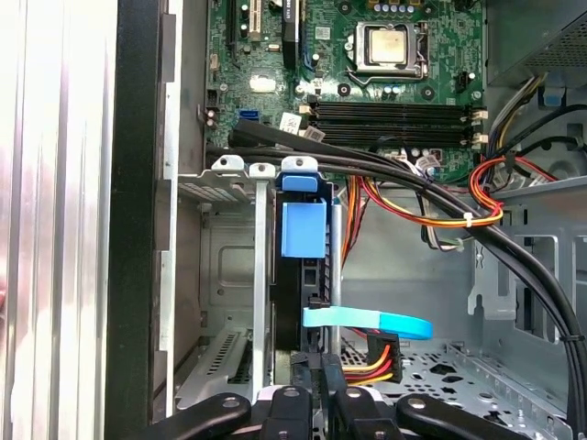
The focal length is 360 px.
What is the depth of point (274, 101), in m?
0.32
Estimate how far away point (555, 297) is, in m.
0.20
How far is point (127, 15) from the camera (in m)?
0.16
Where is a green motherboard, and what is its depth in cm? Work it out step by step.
Position in the image: (249, 78)
Endpoints: (207, 73), (481, 73)
Size in pixels = 481 − 207 = 274 px
Real size ≈ 24.4 cm
Distance from the camera = focal length × real size ÷ size in pixels = 360 × 24.4 ÷ 274 = 32.1 cm
